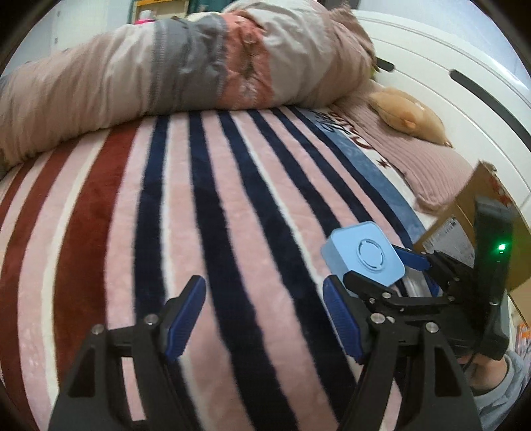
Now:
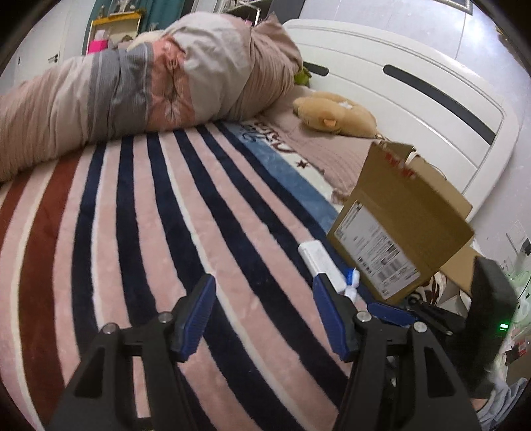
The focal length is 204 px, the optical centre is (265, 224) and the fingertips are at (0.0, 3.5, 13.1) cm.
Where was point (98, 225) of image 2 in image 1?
[169, 209]
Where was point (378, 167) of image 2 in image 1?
[480, 188]
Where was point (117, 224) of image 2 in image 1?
[196, 209]
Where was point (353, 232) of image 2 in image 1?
[442, 246]
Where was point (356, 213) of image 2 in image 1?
[449, 228]
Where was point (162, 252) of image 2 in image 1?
[260, 251]
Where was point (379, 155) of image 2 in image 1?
[482, 177]
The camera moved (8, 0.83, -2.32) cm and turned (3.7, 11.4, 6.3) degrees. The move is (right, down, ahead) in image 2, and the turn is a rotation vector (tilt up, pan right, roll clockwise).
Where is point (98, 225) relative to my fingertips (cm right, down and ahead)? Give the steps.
In image 1: (169, 209)
Lens distortion: too large to triangulate
Depth by eye ≈ 21.0 cm
Right of the camera ≈ -22.9 cm
Down from the camera ≈ 0.2 cm
Offset = (right, down, depth) − fingertips = (-22.9, 0.2, 21.0) − (0.0, 3.5, 13.1) = (-22.9, -3.3, 7.9) cm
Between the fingers? no
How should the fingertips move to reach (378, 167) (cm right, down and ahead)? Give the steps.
In image 1: (480, 188)
Lens distortion: too large to triangulate
Depth by eye ≈ 19.6 cm
Right of the camera ≈ 12.7 cm
Down from the camera ≈ -6.4 cm
Offset = (right, down, depth) − fingertips = (12.7, -6.4, 19.6) − (0.0, 3.5, 13.1) = (12.7, -9.9, 6.5) cm
Between the fingers? no
